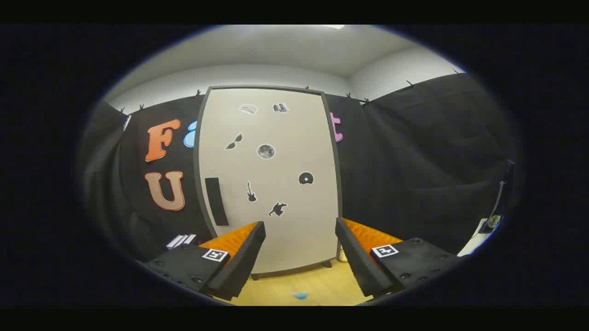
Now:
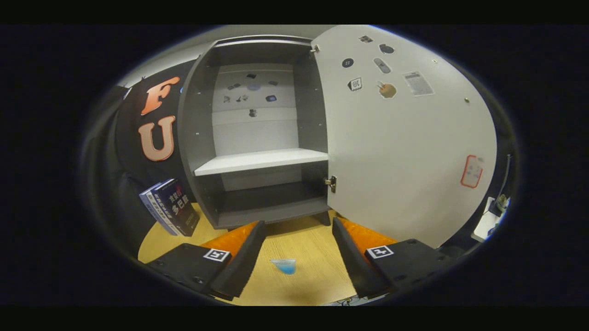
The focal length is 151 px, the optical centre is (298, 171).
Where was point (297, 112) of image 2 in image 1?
hidden
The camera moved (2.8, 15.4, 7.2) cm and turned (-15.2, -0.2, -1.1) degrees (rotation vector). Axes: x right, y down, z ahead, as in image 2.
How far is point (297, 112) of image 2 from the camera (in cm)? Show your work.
Match in image 1: hidden, so can't triangulate
Estimated depth: about 63.1 cm
